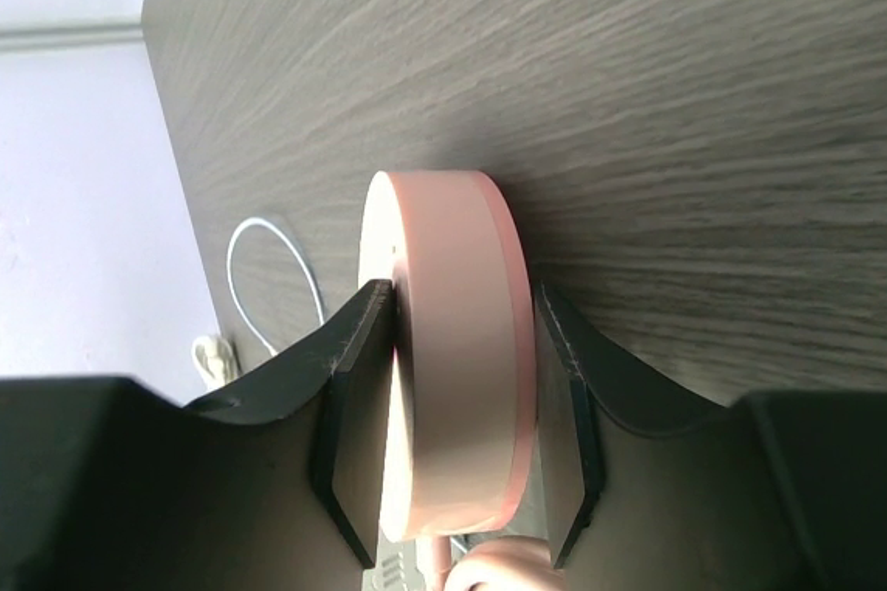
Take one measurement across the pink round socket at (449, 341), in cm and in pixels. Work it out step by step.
Actual span ≈ 8.6 cm
Opposite edges: (434, 172), (466, 531)
Span in the image = sqrt((466 - 434)^2 + (531 - 172)^2) = 360 px
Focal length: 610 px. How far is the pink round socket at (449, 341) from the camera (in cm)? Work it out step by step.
Depth = focal length * actual span / span in the image = 610 * 8.6 / 360 = 14.6 cm
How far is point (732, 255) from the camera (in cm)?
11.5
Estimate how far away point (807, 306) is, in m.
0.10
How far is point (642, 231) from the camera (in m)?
0.13
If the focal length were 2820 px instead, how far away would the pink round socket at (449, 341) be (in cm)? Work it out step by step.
Depth = focal length * actual span / span in the image = 2820 * 8.6 / 360 = 67.4 cm
